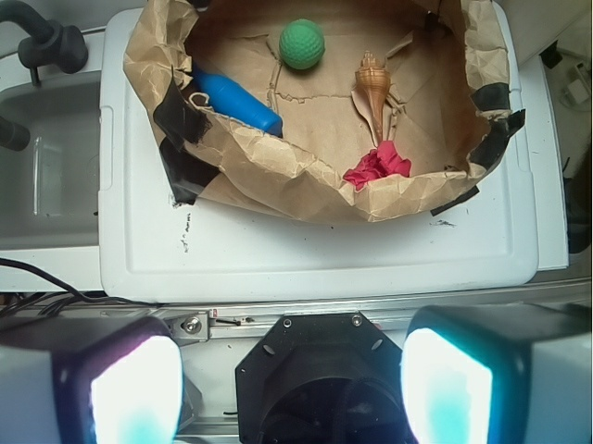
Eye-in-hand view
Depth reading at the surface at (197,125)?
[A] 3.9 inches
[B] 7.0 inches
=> [B] 7.0 inches
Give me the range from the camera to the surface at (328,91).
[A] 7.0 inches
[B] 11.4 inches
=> [B] 11.4 inches
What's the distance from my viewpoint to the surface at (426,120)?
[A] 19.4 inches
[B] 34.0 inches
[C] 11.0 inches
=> [C] 11.0 inches
